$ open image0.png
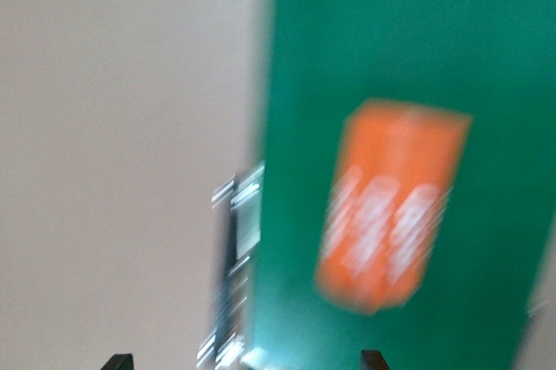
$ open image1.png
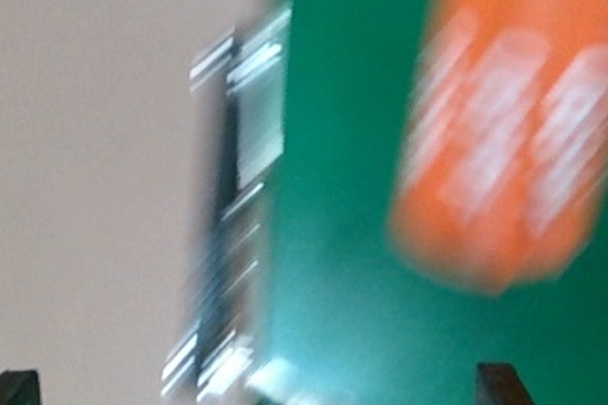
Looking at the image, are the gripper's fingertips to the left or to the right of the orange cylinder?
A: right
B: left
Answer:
B
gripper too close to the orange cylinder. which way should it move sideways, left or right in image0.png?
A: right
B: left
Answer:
B
